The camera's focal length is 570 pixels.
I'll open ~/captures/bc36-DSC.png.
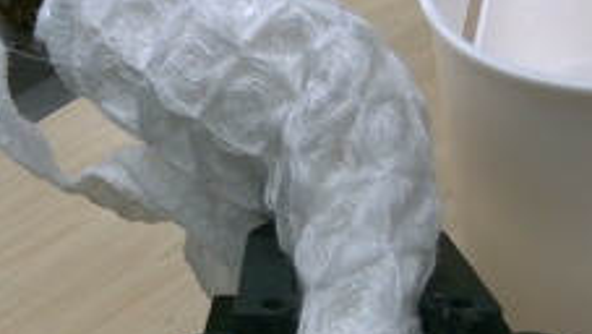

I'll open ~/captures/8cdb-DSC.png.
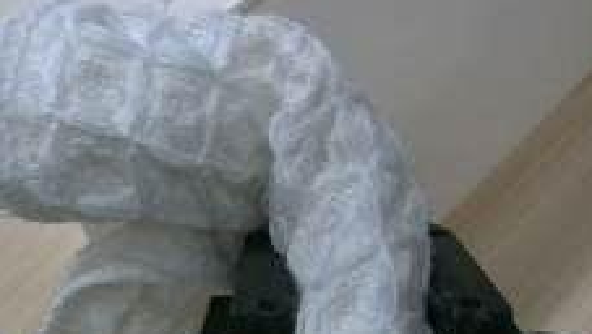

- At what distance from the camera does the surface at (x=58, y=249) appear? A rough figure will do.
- about 31 centimeters
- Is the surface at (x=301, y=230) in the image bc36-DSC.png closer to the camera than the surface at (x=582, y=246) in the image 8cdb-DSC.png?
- yep
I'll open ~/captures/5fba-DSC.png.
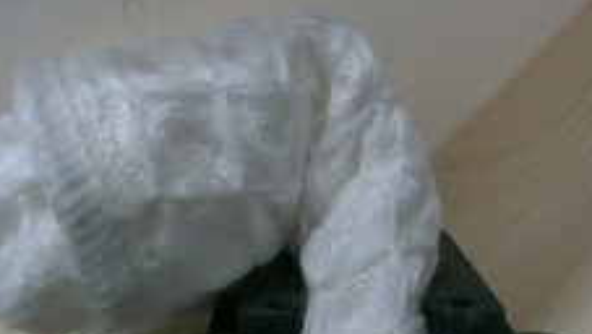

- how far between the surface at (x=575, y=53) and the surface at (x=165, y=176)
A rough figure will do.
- about 15 centimeters
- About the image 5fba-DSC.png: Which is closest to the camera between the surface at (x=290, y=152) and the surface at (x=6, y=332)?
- the surface at (x=290, y=152)
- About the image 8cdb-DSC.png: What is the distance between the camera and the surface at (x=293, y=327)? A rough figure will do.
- about 8 centimeters
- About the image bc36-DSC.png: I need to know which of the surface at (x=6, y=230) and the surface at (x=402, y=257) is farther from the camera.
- the surface at (x=6, y=230)
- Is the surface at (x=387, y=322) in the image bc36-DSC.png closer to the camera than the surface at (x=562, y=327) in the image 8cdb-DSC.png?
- yep
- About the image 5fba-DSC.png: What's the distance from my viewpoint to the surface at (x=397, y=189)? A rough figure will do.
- about 8 centimeters
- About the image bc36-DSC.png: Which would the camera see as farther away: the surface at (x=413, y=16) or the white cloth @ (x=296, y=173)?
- the surface at (x=413, y=16)
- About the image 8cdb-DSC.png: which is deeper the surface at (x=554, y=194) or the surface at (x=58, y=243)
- the surface at (x=58, y=243)
